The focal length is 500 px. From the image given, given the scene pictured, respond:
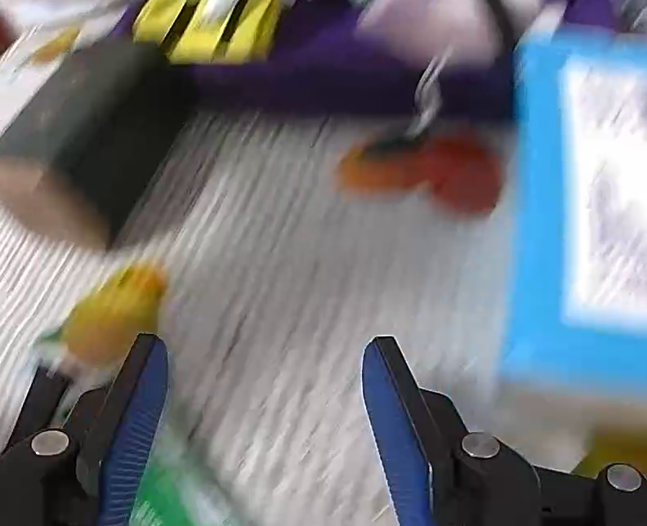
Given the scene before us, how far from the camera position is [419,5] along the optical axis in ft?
0.904

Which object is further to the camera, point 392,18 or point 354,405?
point 392,18

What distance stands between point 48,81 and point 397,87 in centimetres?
21.0

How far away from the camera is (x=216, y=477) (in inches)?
7.26

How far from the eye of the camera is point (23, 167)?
21.9 centimetres

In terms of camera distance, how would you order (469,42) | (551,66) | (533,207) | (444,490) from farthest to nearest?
(469,42) → (551,66) → (533,207) → (444,490)

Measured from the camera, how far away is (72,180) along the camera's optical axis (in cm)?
21.9

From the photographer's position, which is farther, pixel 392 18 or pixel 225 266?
pixel 392 18

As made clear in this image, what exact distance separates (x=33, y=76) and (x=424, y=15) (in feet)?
1.209

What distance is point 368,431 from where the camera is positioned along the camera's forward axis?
18.5 centimetres

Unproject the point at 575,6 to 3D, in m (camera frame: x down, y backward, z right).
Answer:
(-0.150, -0.249, 0.158)

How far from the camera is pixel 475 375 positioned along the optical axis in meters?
0.189

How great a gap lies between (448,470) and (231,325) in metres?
0.159

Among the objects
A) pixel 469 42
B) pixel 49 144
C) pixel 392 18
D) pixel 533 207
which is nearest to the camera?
pixel 533 207

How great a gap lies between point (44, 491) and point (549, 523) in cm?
8.0

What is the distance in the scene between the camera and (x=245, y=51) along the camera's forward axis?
0.298 metres

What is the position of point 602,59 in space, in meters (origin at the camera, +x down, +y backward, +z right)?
(-0.084, -0.181, 0.124)

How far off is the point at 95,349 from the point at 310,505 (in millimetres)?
129

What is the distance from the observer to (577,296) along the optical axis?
13.6 centimetres

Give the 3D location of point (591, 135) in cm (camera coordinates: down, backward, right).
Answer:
(-4.4, -16.4, 10.1)

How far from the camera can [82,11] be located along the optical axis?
0.431 m

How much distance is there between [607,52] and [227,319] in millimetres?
210

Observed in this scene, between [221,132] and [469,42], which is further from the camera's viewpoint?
[221,132]
